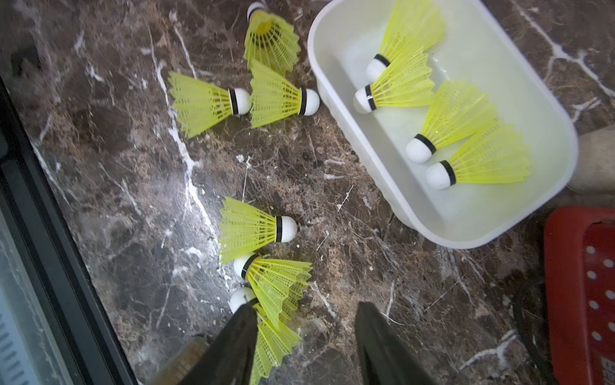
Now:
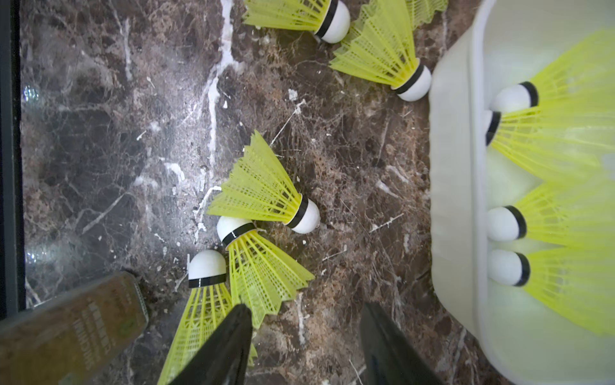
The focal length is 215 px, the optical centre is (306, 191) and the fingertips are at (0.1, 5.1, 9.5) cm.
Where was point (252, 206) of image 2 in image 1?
[244, 241]
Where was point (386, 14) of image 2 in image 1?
[260, 83]
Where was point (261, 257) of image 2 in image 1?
[267, 270]
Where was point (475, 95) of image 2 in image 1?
[328, 92]
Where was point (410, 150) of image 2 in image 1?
[333, 142]
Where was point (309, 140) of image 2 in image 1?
[265, 179]
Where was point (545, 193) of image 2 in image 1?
[431, 112]
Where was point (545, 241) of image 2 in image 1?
[451, 142]
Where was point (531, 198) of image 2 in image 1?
[426, 120]
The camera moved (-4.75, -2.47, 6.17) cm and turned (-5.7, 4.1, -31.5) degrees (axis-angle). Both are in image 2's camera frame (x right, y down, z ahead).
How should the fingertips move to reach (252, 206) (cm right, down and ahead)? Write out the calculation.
Match in image 1: (244, 241)
Lens distortion: small
Corrected for the turn = (244, 241) rotated by (5.7, -4.1, 31.5) degrees = (217, 177)
Parallax in x = 217 - 252 = -35 px
Pixels from centre = 217 - 306 = -89 px
Depth = (focal length * move right - pixels from centre * move ahead) / parallax = (215 * (-4.75) - (-89) * 6.17) / (-35) = (-1021.25 - (-549.13)) / (-35) = -472.12 / (-35) = 13.5 cm
Right of the camera = (x - centre x) * depth / focal length = (252 - 306) * 13.5 / 215 = -3.4 cm
Down from the camera = (y - centre y) * depth / focal length = (206 - 191) * 13.5 / 215 = 0.9 cm
Offset = (right, down, depth) - fingertips = (-3.4, 0.9, 13.5) - (0.1, 5.1, 9.5) = (-3.5, -4.2, 4.0) cm
Is that point where the fingertips would close? no
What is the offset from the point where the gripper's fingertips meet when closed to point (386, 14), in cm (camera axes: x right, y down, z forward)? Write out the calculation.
Match in image 1: (260, 83)
Lens distortion: small, but non-square pixels can throw off triangulation
Depth ≈ 13.9 cm
Right of the camera ≈ 5.2 cm
Down from the camera ≈ -10.6 cm
Offset = (right, down, depth) - fingertips = (5.2, -10.6, 13.9) - (0.1, 5.1, 9.5) = (5.1, -15.7, 4.4) cm
Is that point where the fingertips would close? no
